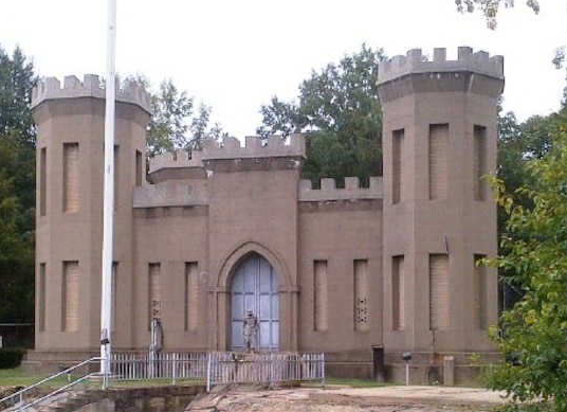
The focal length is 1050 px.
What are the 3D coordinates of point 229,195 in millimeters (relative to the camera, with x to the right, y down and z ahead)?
(-1727, -335, 33145)

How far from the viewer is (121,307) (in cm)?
3422

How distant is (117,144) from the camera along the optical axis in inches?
1370

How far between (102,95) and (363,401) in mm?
16344

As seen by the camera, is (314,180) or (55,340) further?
(314,180)

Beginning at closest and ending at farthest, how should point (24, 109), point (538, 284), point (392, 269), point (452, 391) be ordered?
1. point (538, 284)
2. point (452, 391)
3. point (392, 269)
4. point (24, 109)

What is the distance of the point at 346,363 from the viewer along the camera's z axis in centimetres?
3193

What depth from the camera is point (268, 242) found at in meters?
32.7

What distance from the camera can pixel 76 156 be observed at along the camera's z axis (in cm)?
3408

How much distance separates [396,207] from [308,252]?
3375mm

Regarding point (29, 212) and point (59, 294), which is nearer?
point (59, 294)

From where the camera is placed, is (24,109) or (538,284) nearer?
(538,284)

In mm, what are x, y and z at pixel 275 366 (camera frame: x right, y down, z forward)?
(-200, 4052, 26340)

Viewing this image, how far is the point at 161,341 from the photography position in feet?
111

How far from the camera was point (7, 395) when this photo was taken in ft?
86.9

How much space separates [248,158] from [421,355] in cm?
839

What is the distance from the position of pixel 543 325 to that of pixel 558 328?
18 cm

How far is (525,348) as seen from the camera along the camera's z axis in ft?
45.2

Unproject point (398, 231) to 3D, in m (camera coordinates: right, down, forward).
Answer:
(3.38, 0.75, 30.81)

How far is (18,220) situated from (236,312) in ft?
61.4

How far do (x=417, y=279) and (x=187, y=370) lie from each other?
7042 millimetres

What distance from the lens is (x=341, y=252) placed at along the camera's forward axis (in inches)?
1274

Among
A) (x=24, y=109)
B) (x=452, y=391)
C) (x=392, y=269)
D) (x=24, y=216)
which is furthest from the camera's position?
(x=24, y=109)
